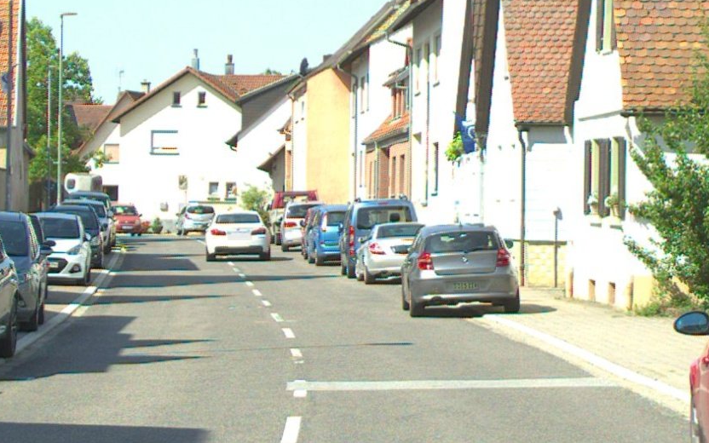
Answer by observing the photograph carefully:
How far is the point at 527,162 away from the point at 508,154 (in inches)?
104

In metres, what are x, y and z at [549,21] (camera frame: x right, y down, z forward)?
(4.04, -4.12, 60.71)

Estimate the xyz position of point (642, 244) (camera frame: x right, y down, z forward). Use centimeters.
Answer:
(469, 37, 4757)

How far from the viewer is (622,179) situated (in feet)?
165

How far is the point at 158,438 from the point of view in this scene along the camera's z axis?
22.0 meters

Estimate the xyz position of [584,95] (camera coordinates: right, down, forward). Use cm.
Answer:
(466, -254, 5938)

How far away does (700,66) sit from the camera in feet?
151

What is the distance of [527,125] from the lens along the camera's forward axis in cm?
6364

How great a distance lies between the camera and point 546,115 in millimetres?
58960

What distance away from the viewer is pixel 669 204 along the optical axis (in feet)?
149

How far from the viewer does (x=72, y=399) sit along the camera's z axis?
27015 millimetres

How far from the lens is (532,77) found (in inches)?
2477

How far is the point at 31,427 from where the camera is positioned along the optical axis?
23.1 metres

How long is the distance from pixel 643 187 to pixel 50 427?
26186mm

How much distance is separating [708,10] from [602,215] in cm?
619
